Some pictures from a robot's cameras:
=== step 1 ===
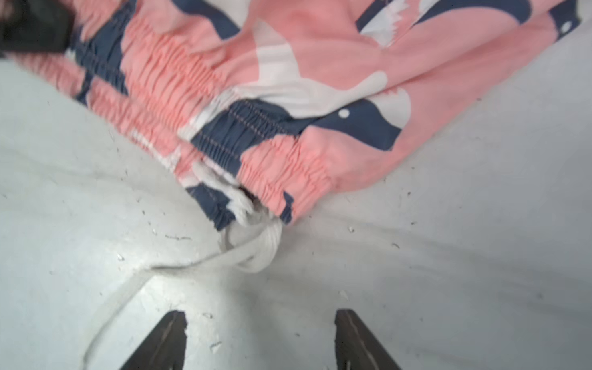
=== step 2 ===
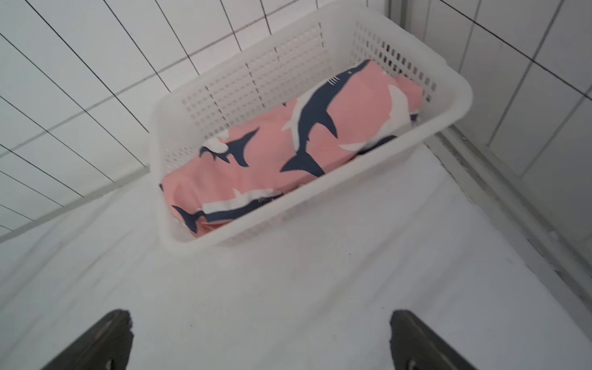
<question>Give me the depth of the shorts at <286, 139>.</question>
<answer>The camera is 12.8 inches from the shorts at <286, 139>.</answer>
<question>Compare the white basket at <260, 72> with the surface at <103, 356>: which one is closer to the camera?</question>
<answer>The surface at <103, 356>, by the look of it.</answer>
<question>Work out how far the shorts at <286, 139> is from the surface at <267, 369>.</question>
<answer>I'd say 9.4 inches.</answer>
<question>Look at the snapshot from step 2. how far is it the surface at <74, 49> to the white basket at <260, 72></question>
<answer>Roughly 10.8 inches.</answer>
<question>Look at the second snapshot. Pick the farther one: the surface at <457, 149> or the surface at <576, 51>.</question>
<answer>The surface at <457, 149> is the farther one.</answer>
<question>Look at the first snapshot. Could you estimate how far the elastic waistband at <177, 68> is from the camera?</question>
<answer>4.1 inches or so.</answer>
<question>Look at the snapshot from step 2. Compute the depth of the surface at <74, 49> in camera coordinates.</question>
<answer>Maybe 13.3 inches.</answer>
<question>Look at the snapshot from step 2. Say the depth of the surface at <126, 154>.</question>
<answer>That's 19.2 inches.</answer>
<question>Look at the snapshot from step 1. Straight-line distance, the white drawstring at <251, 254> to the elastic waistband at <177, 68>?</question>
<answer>Estimated: 3.3 inches.</answer>
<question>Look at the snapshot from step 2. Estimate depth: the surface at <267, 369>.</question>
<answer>The surface at <267, 369> sits about 11.7 inches away.</answer>
